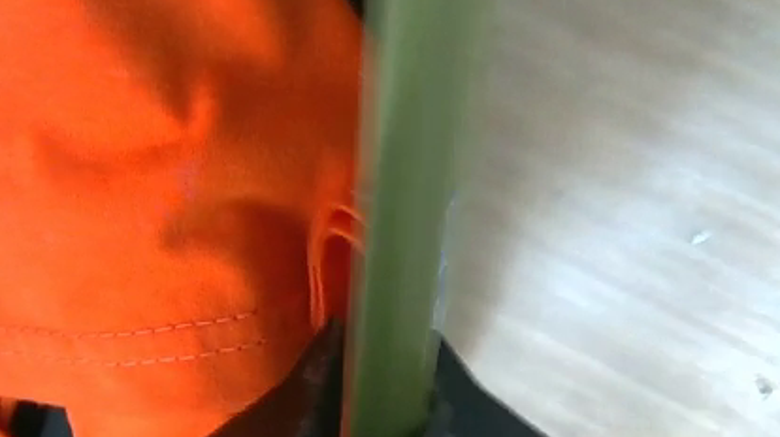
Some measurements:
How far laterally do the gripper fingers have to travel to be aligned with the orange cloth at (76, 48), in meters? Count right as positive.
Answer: -0.081
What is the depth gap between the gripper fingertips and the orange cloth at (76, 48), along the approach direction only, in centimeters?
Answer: 8.7
